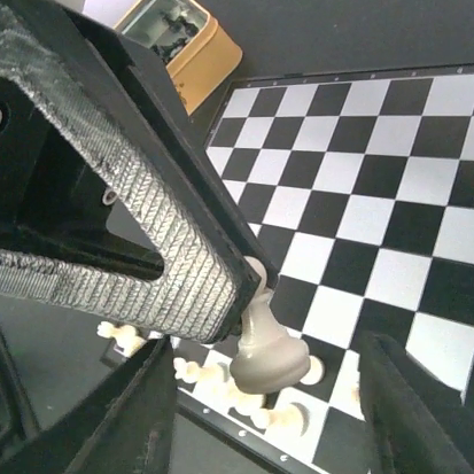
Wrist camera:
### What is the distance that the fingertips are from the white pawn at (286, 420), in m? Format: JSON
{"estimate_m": 0.178}

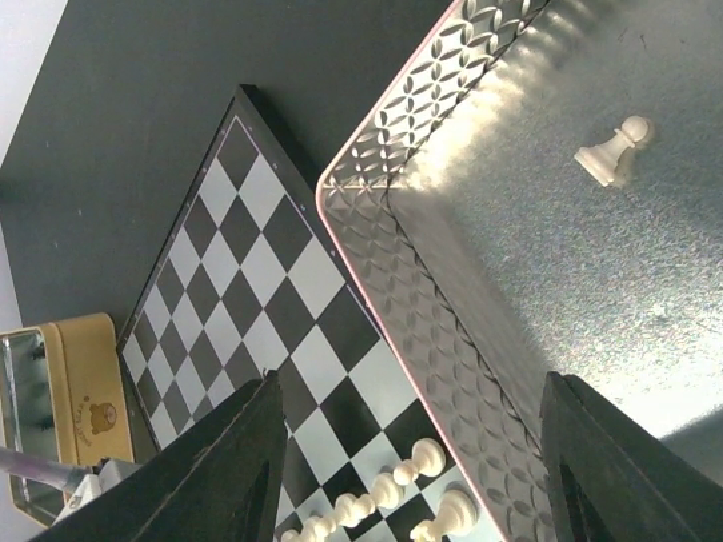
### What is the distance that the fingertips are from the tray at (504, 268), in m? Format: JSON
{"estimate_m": 0.125}

